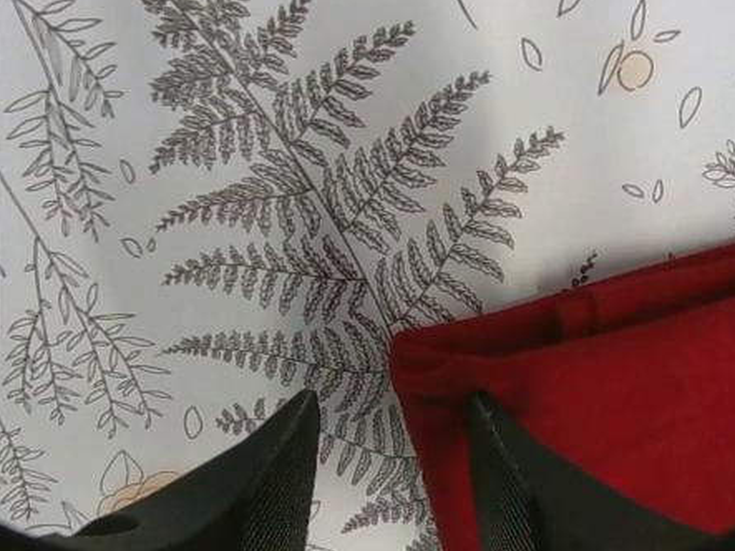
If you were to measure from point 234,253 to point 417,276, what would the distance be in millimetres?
41

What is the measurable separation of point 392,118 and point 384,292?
38mm

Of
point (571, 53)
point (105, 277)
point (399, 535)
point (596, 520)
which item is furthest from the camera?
point (399, 535)

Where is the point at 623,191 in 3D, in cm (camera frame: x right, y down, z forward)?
(5.5, -1.8, 14.0)

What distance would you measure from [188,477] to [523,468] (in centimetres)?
4.9

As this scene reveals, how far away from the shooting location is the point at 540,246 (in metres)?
0.144

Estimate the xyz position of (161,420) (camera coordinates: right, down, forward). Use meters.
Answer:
(-0.051, 0.036, 0.163)

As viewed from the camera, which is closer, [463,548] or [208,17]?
[208,17]

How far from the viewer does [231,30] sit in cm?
13.3

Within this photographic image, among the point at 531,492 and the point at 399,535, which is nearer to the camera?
the point at 531,492

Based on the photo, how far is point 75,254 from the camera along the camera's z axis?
15.0 centimetres

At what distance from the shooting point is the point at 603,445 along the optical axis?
145 mm

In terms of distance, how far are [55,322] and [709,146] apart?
152 millimetres

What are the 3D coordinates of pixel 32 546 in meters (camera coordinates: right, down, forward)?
(-0.021, 0.017, 0.040)

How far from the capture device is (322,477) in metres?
0.167

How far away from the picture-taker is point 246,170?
5.59 inches

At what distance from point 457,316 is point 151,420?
8.0cm

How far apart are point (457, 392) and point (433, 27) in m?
0.076

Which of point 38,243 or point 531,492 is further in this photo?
point 38,243

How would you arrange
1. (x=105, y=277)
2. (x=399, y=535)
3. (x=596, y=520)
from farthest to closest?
(x=399, y=535)
(x=105, y=277)
(x=596, y=520)

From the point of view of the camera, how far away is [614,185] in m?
0.139

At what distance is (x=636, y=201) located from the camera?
0.140 meters

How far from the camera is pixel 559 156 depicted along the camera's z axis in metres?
0.138
